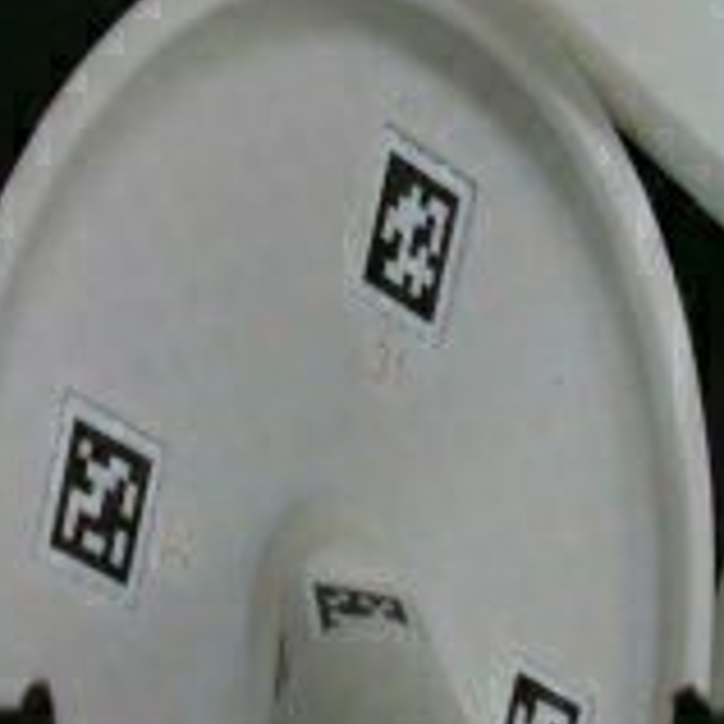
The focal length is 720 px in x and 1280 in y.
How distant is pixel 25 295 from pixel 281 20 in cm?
7.3

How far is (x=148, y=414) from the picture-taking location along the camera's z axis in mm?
182

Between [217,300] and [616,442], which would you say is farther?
[616,442]

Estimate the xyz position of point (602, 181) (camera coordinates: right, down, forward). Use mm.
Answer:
(60, -26, 188)

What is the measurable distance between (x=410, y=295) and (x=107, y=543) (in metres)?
0.087

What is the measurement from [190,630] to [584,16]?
0.427 ft

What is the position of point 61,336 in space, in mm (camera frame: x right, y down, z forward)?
(-75, -4, 176)

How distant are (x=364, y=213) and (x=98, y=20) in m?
0.071

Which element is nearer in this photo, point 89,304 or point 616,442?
point 89,304

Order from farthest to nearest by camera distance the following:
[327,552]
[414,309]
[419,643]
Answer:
[414,309] > [327,552] > [419,643]

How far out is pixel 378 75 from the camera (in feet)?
0.606

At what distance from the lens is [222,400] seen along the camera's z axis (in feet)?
0.609

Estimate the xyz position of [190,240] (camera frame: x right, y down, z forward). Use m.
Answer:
(-0.043, -0.017, 0.180)

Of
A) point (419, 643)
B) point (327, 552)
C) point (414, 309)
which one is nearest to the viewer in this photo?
point (419, 643)

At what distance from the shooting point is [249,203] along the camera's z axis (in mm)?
182

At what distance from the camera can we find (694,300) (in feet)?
0.690

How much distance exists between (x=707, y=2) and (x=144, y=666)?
166mm

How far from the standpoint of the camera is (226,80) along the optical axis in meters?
0.178

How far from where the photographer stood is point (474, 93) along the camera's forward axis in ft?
0.615

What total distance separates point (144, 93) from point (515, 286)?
0.327ft

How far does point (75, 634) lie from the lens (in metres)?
0.184

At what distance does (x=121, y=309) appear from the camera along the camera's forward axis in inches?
7.04
